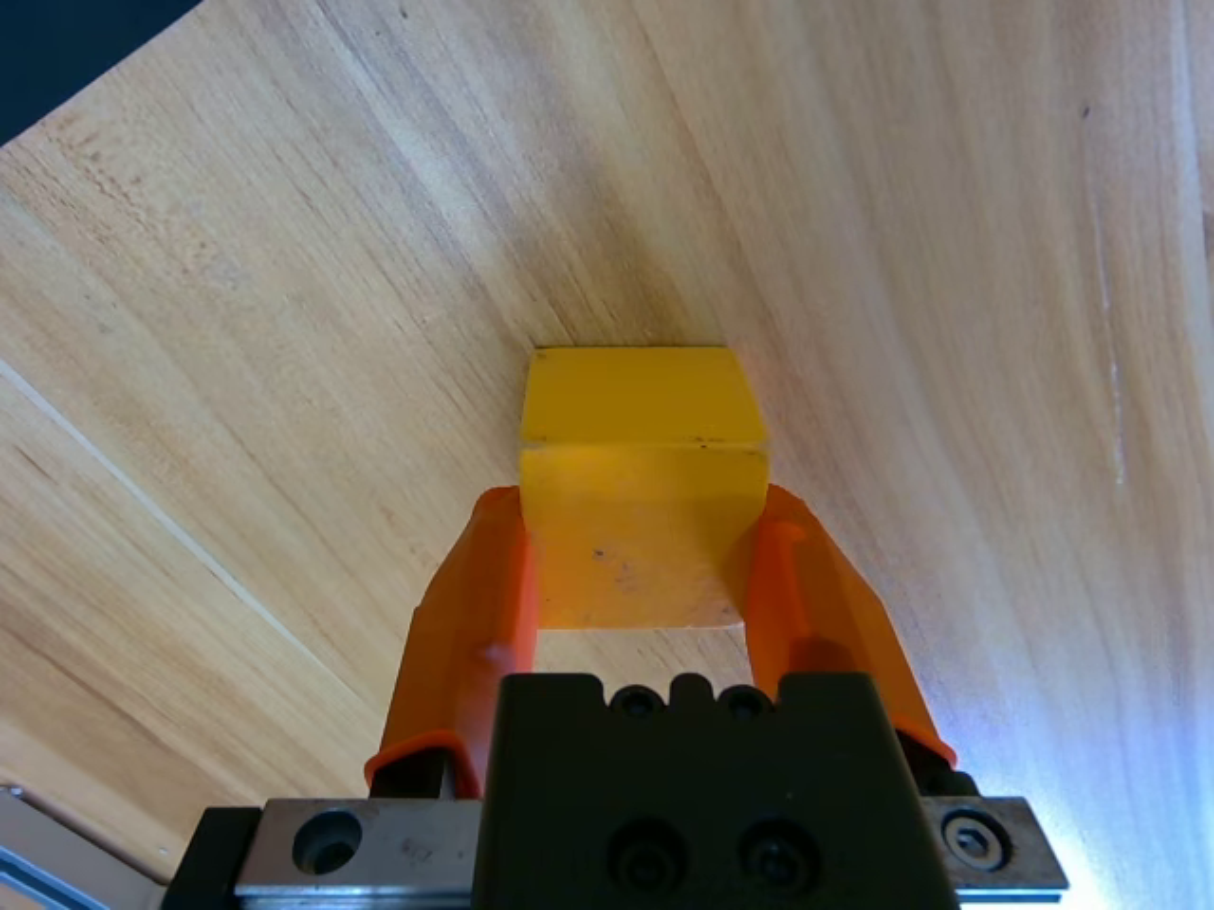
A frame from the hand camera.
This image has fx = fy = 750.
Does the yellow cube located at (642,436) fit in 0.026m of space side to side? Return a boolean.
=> False
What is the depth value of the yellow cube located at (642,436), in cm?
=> Around 11.8cm
